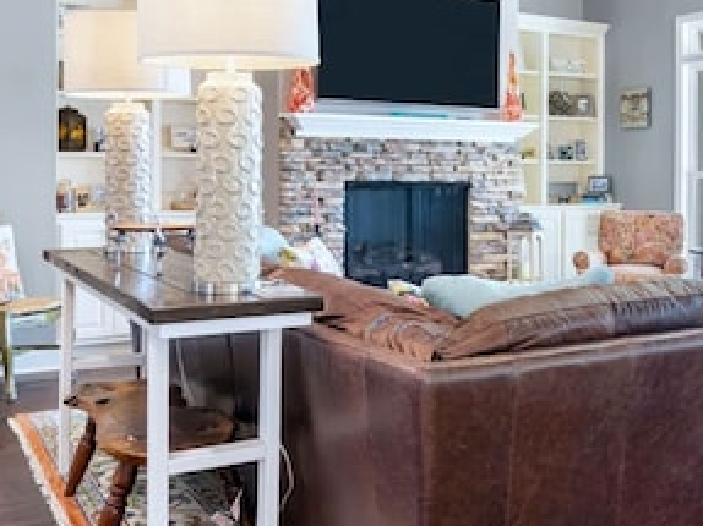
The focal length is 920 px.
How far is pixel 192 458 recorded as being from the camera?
2.44 m

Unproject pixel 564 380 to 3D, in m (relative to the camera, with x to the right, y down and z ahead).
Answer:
(0.49, 0.27, 2.09)

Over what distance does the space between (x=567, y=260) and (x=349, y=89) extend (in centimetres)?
245

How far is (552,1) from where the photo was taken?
7739 mm

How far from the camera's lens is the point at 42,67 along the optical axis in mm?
5462

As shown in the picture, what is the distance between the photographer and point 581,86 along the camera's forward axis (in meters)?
7.86

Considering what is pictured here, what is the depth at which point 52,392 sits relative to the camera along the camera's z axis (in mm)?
5098

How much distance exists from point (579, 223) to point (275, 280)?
16.8 feet

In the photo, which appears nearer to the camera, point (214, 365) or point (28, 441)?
point (214, 365)

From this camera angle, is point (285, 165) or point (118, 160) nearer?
point (118, 160)

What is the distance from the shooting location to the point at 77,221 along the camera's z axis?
588cm

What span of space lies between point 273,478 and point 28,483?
1.51 meters

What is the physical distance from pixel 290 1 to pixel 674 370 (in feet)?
4.41

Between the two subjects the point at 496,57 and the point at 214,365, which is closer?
the point at 214,365

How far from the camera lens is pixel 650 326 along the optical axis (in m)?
2.26

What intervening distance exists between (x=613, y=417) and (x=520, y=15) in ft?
19.0

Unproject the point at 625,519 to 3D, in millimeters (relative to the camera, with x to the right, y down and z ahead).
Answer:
(682, 636, 2271)

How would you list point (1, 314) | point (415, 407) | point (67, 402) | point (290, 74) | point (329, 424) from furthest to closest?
point (290, 74), point (1, 314), point (67, 402), point (329, 424), point (415, 407)

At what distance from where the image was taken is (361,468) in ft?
7.37

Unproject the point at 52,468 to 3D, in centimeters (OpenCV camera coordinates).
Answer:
(-111, 77, 381)

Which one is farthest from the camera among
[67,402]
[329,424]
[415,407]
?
[67,402]

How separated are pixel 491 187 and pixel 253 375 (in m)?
4.14

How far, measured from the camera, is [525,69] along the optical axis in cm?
761
